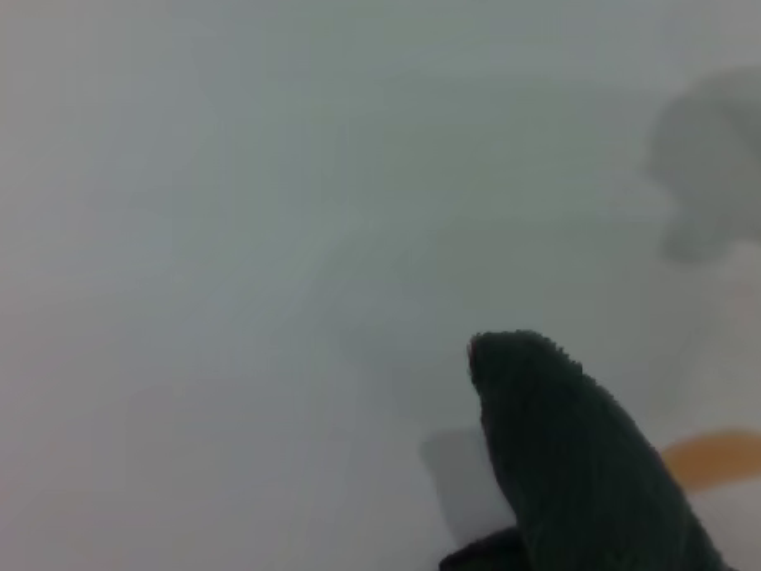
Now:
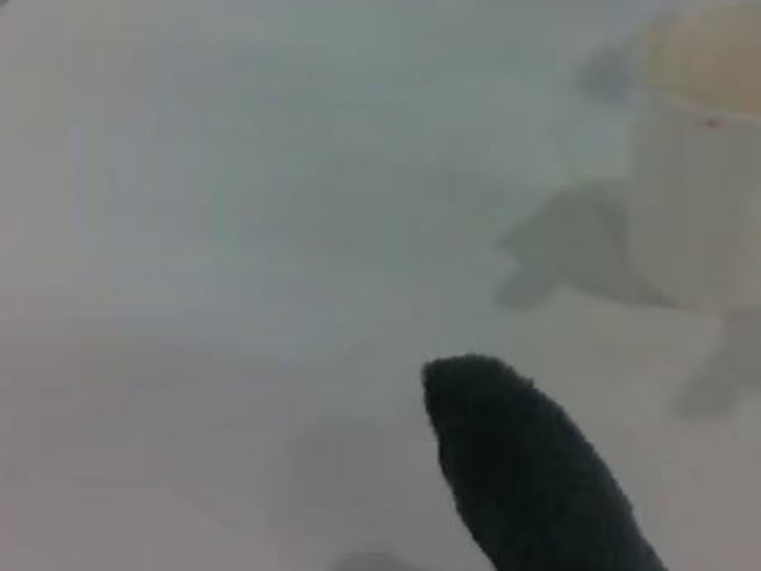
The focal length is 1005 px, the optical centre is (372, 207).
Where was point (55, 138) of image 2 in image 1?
[42, 96]
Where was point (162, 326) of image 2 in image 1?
[210, 346]
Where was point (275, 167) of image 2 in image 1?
[315, 106]
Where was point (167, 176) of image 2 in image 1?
[185, 133]
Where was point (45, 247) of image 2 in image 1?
[51, 249]
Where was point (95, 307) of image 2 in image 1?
[123, 327]
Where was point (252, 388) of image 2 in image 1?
[334, 422]
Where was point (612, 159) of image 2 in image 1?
[735, 42]
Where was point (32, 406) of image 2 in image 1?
[65, 478]
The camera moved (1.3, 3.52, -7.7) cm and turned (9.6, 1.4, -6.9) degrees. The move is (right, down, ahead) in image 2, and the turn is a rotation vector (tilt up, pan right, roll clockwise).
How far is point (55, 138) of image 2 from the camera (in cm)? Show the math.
Same point in image 1: (42, 96)
Lens distortion: small
With the camera's turn undone = (42, 96) rotated by (-9.6, -1.4, 6.9) degrees = (23, 224)
Disparity in y = 224 - 138 = 86 px
Pixels from centre = 224 - 207 = 17 px
Depth = (focal length * move down - pixels from centre * move ahead) / disparity = (1005 * 3.52 - 17 * (-7.7)) / 86 = (3537.6 - (-130.9)) / 86 = 3668.5 / 86 = 42.7 cm
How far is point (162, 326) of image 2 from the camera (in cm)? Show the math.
Same point in image 1: (210, 346)
Lens distortion: small
With the camera's turn undone = (210, 346) rotated by (-9.6, -1.4, 6.9) degrees = (152, 501)
Disparity in y = 501 - 326 = 175 px
Pixels from centre = 501 - 207 = 294 px
Depth = (focal length * move down - pixels from centre * move ahead) / disparity = (1005 * 3.52 - 294 * (-7.7)) / 175 = (3537.6 - (-2263.8)) / 175 = 5801.4 / 175 = 33.2 cm
